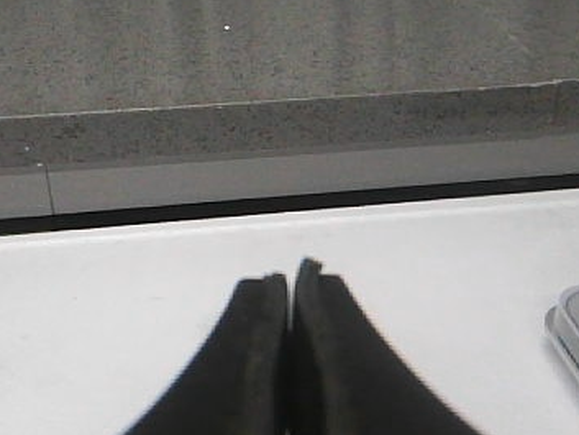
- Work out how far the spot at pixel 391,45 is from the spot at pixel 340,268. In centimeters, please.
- 20.5cm or so.
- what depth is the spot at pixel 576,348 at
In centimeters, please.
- Somewhere near 44.8cm.
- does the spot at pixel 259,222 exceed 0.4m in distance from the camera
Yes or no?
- Yes.
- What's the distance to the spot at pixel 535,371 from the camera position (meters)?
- It's about 0.474m away.
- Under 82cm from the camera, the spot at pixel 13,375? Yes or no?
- Yes.
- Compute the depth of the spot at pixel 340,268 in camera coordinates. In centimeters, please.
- It's 55.7cm away.
